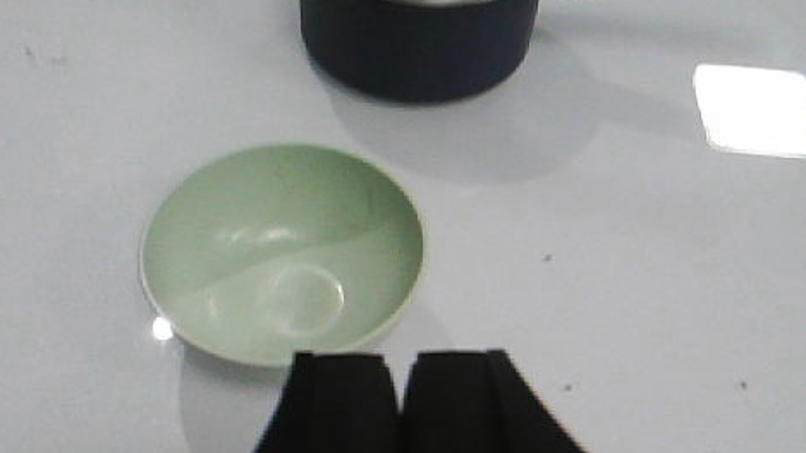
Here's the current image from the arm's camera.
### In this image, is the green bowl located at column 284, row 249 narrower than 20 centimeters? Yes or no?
yes

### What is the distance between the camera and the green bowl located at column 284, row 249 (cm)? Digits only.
47.1

